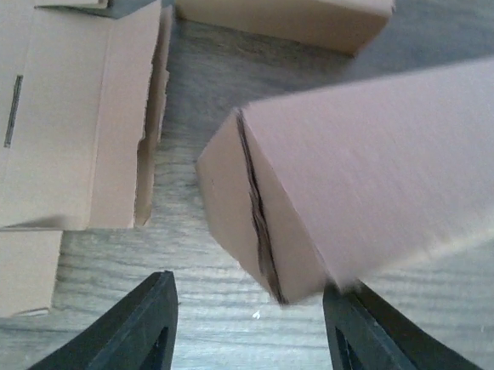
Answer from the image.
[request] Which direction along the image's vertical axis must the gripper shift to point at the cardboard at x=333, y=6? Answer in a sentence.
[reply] As shown by the wrist cam, the gripper reaches the cardboard at x=333, y=6 in aim by moving up.
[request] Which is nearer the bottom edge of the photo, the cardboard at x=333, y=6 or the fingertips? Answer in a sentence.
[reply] The fingertips are closer to the bottom edge than the cardboard at x=333, y=6.
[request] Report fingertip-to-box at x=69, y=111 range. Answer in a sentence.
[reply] The box at x=69, y=111 sits 23.8cm from the gripper's fingertips.
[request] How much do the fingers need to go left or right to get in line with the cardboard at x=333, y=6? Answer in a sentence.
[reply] The off-center distance of the cardboard at x=333, y=6 from the gripper centerline is 6.8cm to the right.
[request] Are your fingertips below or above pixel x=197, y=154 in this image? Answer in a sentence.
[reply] The fingertips appear below pixel x=197, y=154 in the image.
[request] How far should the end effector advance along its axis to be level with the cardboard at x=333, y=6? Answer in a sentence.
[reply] Projected onto the approach axis, the distance from the fingertips to the cardboard at x=333, y=6 comes to 23.0cm.
